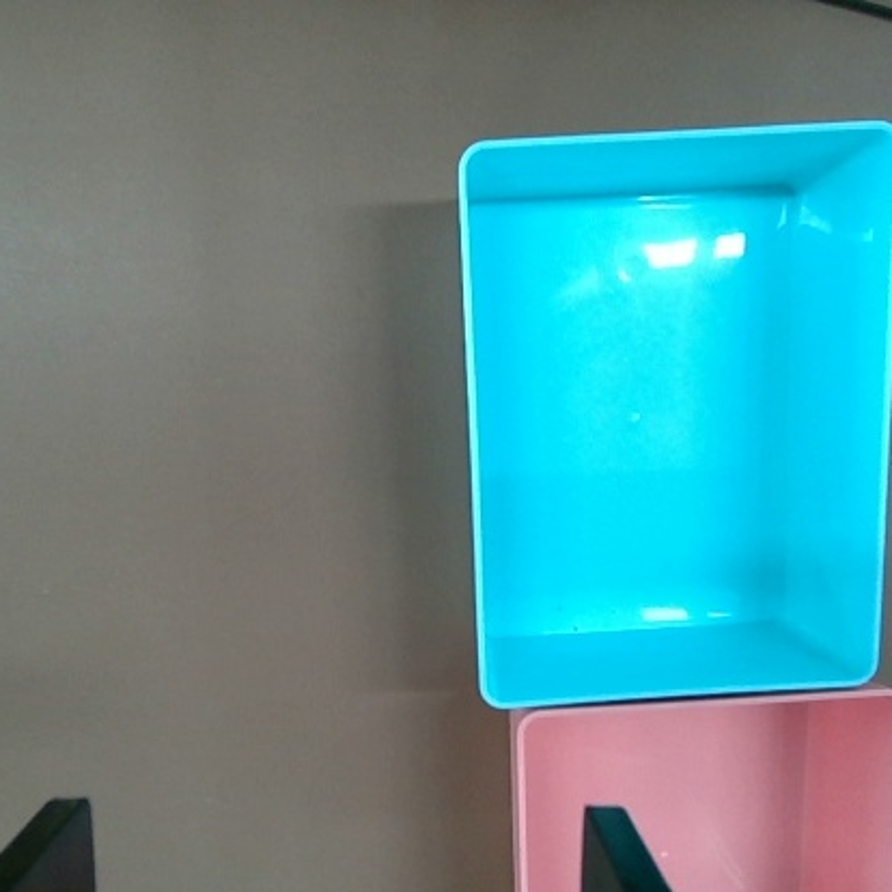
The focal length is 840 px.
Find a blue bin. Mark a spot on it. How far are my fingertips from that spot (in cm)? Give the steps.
Where the fingertips would meet: at (344, 824), depth ≈ 16.4 cm
Blue bin: at (684, 291), depth ≈ 55.4 cm
Forward = object depth - fingertip depth = 55.4 - 16.4 = 39.0 cm
Right of the fingertips ≈ 20.1 cm
Down from the fingertips ≈ -21.2 cm
Distance = sqrt(forward^2 + right^2 + down^2) = sqrt(39.0^2 + 20.1^2 + (-21.2)^2) = 48.7 cm
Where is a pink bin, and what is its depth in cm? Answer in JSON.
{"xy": [761, 798], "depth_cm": 61.5}
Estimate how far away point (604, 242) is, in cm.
54.8
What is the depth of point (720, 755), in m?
0.61
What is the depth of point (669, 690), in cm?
49.7
